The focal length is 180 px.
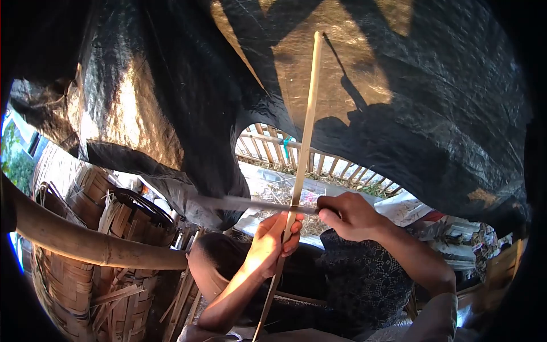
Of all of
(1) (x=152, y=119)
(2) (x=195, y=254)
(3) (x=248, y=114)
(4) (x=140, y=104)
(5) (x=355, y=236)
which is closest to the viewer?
(5) (x=355, y=236)

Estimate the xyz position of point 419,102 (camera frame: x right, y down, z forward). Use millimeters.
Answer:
(438, -181, 348)

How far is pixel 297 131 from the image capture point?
79.7 cm

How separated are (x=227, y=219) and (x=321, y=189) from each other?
2.338 feet

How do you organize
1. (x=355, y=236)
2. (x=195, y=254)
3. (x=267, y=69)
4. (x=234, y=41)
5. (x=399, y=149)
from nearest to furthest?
(x=355, y=236) < (x=195, y=254) < (x=234, y=41) < (x=267, y=69) < (x=399, y=149)

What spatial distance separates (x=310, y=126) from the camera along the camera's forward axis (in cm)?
28.0

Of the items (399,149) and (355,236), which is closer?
(355,236)

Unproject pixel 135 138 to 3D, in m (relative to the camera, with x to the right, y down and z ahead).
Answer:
(-0.357, -0.069, 0.360)

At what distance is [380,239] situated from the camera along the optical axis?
221 millimetres

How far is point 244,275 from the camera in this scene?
0.752 ft

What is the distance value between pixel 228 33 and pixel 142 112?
301 mm

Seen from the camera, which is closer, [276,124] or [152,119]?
[152,119]

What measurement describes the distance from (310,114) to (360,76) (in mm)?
284

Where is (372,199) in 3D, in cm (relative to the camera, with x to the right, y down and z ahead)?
(73.9, 26.0, 108.4)

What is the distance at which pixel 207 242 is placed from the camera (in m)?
0.290

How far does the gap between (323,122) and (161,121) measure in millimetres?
548

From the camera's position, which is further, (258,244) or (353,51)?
(353,51)

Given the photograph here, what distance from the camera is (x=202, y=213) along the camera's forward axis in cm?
99.5

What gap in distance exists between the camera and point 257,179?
1.385m

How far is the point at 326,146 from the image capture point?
77.5cm

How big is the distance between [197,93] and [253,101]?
0.359 meters

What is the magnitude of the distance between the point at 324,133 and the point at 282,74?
0.319 metres

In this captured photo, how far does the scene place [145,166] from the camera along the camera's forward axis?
45.4cm
